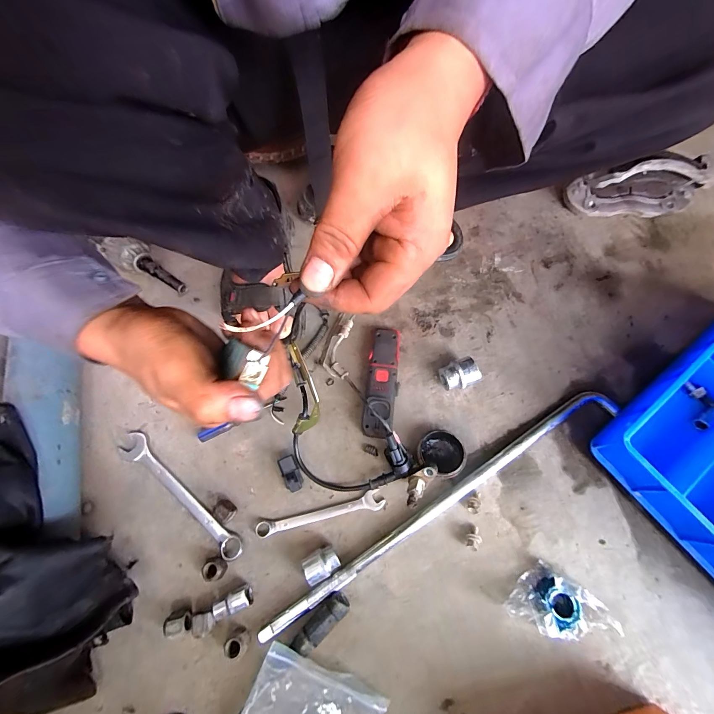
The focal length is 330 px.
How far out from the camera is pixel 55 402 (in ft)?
1.331

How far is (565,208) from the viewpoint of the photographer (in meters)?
0.577

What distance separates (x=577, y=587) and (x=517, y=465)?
13.1 cm

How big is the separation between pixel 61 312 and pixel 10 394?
29.4 centimetres

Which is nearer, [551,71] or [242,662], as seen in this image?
[551,71]

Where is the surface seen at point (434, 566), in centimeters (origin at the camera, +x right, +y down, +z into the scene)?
(8.9, 24.2, 38.4)

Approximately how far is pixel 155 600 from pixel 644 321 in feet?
2.413

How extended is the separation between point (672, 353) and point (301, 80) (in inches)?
22.51

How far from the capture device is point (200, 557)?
0.389 metres

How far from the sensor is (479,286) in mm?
527

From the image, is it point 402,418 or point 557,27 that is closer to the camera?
point 557,27

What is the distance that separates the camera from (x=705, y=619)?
13.99 inches

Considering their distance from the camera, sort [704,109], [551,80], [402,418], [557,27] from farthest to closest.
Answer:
[402,418] → [704,109] → [551,80] → [557,27]

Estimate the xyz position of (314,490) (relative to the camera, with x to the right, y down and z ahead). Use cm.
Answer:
(-5.3, 16.6, 41.6)

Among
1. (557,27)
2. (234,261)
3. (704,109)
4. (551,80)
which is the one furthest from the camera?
(234,261)

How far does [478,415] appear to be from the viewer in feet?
1.483

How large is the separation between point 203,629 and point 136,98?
0.453 meters

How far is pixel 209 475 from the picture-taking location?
425 millimetres

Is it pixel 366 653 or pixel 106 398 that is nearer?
pixel 366 653

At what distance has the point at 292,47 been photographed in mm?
265

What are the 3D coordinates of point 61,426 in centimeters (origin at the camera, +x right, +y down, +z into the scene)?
(-35.5, 8.3, 40.1)

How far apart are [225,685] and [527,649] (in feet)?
1.050

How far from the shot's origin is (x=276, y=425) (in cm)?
44.3
